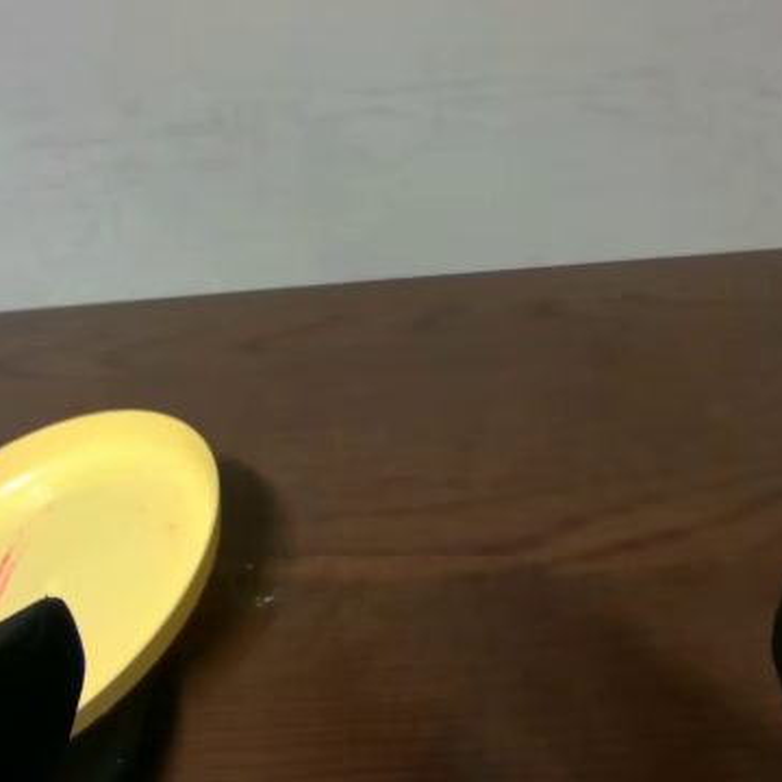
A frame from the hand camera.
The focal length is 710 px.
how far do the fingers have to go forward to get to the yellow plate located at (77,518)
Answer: 207 mm in the pointing direction.
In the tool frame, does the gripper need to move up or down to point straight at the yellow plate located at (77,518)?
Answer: Shift down.
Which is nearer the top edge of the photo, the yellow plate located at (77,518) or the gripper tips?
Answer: The yellow plate located at (77,518) is closer to the top edge than the gripper tips.
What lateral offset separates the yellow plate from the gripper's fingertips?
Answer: Looks like 159 mm left.
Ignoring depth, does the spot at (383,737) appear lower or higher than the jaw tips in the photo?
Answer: The spot at (383,737) is lower in the photo.
